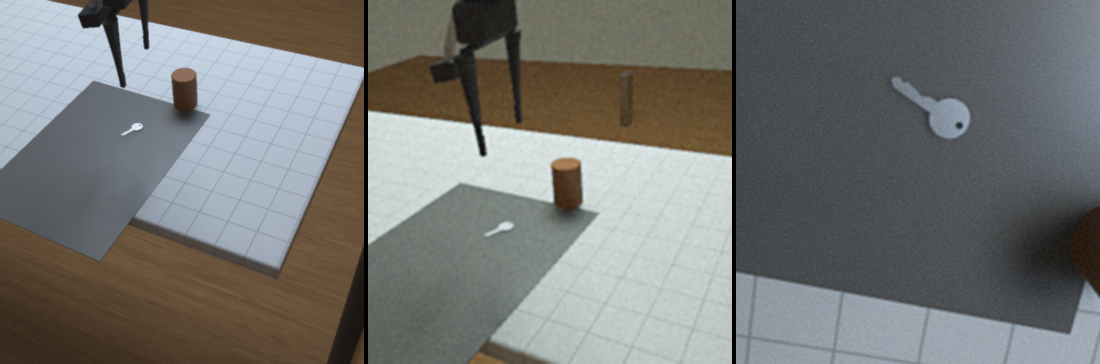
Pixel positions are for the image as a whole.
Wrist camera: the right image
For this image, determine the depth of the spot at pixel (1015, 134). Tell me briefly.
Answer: Roughly 23.0 cm from the viewpoint.
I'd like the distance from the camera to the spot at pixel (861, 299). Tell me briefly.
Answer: 26.0 cm from the camera.
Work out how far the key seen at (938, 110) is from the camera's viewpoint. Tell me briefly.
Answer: It's about 22.4 cm away.
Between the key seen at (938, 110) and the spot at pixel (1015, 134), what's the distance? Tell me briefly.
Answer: 4.3 cm or so.
